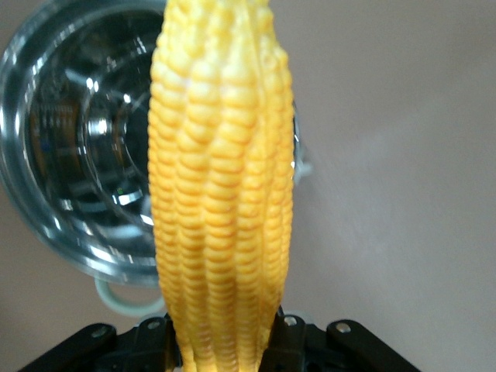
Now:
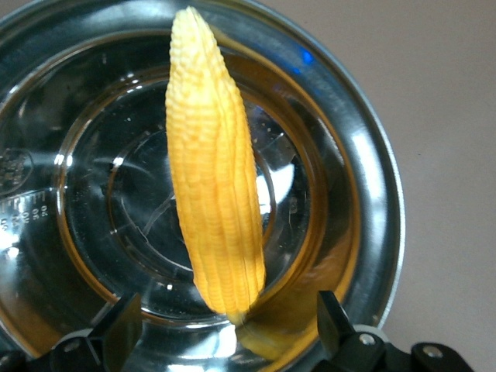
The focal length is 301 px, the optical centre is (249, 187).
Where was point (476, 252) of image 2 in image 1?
[393, 222]
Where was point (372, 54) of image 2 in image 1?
[331, 51]
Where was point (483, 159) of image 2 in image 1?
[408, 148]
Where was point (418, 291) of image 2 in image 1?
[342, 245]
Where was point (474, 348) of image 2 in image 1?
[380, 300]
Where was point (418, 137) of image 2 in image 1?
[359, 122]
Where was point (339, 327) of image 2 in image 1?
on the gripper
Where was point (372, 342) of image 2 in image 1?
on the gripper
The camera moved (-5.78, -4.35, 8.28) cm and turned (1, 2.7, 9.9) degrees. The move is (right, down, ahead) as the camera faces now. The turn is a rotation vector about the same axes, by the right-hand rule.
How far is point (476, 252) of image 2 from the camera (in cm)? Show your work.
Same point in image 1: (393, 222)
Lens distortion: small
Corrected for the turn = (393, 222) rotated by (-1, -2.7, -9.9) degrees = (380, 203)
Shift in x = 380 - 476 = -96 px
Pixels from centre = 380 - 249 = 131 px
Depth = (focal length · move right - pixels from centre · move ahead) / shift = (301 · (-5.78) - 131 · 8.28) / (-96) = (-1739.78 - 1084.68) / (-96) = -2824.46 / (-96) = 29.4 cm
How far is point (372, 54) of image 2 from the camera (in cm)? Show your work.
Same point in image 1: (331, 51)
Lens distortion: small
Corrected for the turn = (331, 51) rotated by (-1, -2.7, -9.9) degrees = (292, 48)
Shift in x = 292 - 372 = -80 px
Pixels from centre = 292 - 249 = 43 px
Depth = (focal length · move right - pixels from centre · move ahead) / shift = (301 · (-5.78) - 43 · 8.28) / (-80) = (-1739.78 - 356.04) / (-80) = -2095.82 / (-80) = 26.2 cm
